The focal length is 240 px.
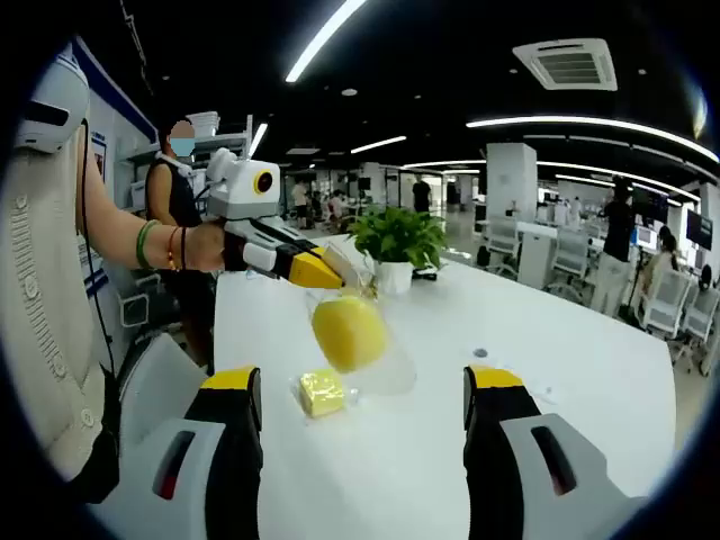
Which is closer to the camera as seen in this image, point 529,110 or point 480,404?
point 480,404

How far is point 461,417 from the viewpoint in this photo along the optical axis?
34.5 centimetres

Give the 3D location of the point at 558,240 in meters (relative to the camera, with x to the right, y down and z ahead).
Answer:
(2.520, -0.333, 2.257)

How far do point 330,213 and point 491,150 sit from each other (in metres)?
4.284

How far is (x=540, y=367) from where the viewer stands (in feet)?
1.389

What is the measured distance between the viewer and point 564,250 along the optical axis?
2198mm

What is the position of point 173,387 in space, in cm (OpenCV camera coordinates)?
(-34.7, 22.5, 29.2)

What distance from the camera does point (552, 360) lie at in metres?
0.432

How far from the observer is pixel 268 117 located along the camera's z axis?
3433mm

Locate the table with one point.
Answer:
[585, 349]

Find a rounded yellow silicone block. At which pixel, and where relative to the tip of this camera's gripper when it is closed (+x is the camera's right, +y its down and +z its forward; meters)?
(349, 333), offset (-0.022, 0.004, 0.077)

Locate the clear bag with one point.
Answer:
(371, 349)

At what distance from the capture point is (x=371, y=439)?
322 millimetres

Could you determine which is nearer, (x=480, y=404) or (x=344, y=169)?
(x=480, y=404)

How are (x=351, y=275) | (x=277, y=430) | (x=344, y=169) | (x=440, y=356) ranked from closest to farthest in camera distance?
(x=351, y=275)
(x=277, y=430)
(x=440, y=356)
(x=344, y=169)

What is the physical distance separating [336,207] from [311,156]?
1.599m

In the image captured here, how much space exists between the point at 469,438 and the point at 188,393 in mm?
491

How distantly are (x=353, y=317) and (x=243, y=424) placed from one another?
0.150 metres

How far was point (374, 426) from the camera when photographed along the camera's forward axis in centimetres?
34.9

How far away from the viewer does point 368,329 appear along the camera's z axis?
0.205 m
